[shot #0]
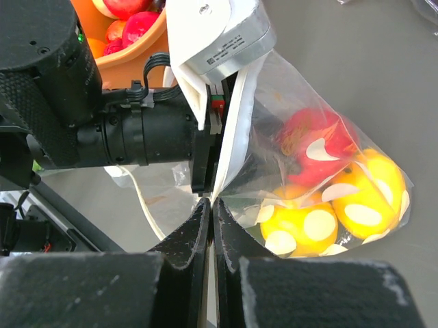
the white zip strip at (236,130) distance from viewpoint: 13.7 centimetres.
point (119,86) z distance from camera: 40.0 centimetres.
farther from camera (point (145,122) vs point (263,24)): Point (145,122).
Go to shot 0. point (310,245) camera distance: 26.1 centimetres.
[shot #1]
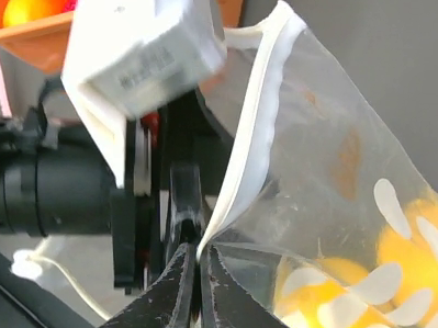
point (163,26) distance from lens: 12.4 centimetres.
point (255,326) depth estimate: 7.8 centimetres.
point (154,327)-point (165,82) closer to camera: Point (154,327).
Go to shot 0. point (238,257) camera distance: 7.2 centimetres.
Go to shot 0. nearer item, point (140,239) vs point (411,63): Point (411,63).
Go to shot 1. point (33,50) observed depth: 43.2 centimetres.
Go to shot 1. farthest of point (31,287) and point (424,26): Point (31,287).
